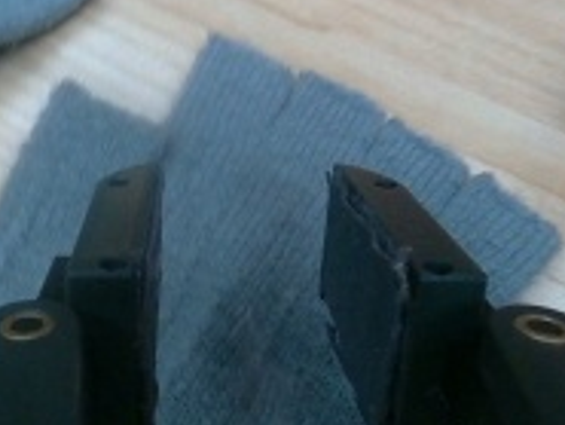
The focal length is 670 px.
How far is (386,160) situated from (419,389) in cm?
9.6

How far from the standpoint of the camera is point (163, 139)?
6.32 inches

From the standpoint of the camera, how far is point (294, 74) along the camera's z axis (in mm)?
177

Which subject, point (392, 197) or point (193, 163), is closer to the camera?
point (392, 197)

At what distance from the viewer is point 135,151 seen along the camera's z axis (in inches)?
6.26

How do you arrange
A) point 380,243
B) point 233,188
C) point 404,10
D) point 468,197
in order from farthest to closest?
point 404,10 → point 468,197 → point 233,188 → point 380,243

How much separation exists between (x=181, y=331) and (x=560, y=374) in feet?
0.25

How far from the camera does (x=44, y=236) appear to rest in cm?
14.5

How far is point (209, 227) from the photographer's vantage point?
0.461ft

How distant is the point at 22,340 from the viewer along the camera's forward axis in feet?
0.21

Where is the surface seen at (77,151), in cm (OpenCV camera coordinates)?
(-5.0, -1.5, 15.7)

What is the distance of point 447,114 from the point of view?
18.0 cm

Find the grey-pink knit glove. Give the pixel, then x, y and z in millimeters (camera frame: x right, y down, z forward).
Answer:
(251,408), at (-5, 33, 113)

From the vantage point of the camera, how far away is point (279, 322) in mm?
126

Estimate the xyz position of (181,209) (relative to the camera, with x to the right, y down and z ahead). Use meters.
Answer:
(-0.022, -0.001, 0.145)

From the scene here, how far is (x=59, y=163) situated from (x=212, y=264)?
0.05 m

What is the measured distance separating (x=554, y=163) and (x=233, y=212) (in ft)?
0.28

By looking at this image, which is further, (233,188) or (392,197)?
(233,188)
